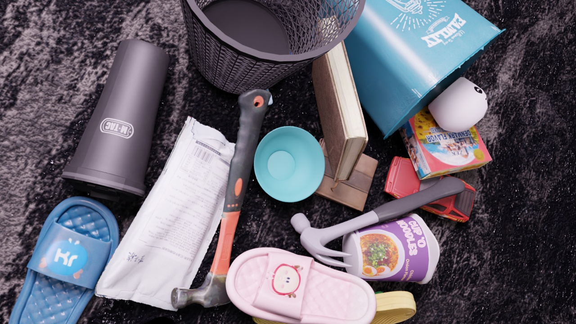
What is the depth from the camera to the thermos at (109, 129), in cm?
57.7
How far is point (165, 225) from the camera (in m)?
0.58
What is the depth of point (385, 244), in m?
0.64
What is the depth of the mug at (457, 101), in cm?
73.4
